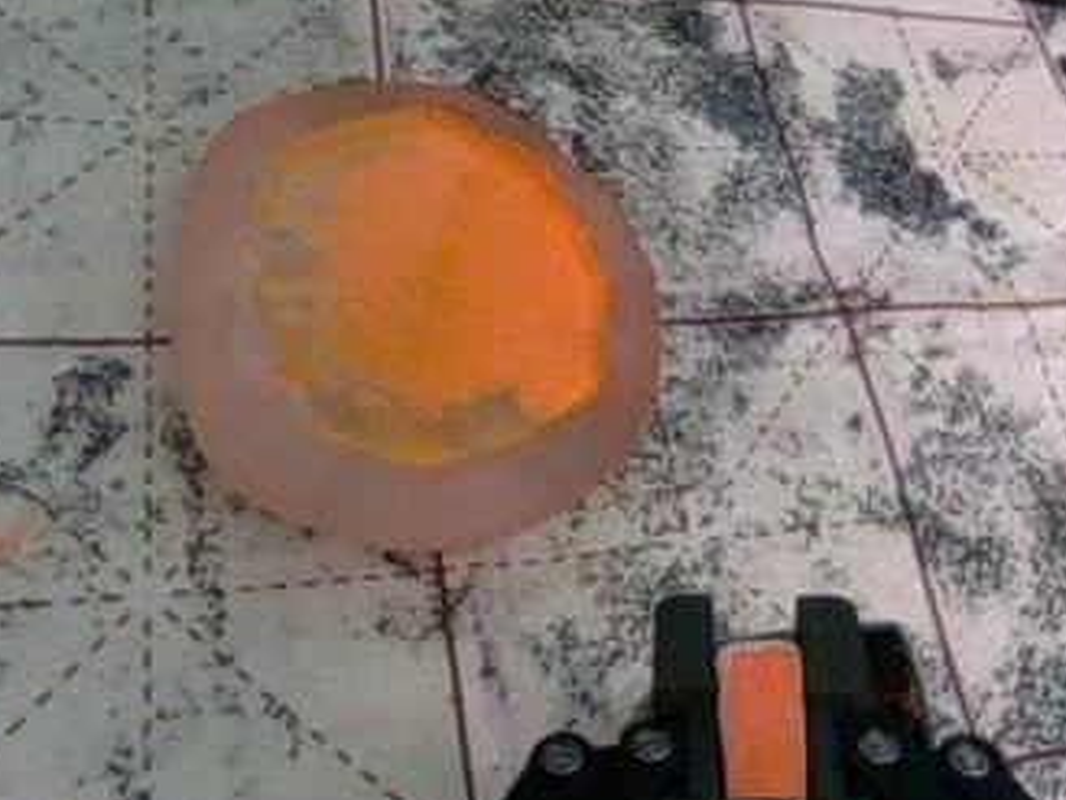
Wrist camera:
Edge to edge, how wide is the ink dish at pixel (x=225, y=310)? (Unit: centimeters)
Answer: 9.5 cm
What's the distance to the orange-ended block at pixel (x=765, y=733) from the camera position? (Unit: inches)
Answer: 5.9 in
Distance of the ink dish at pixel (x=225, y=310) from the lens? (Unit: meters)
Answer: 0.236 m
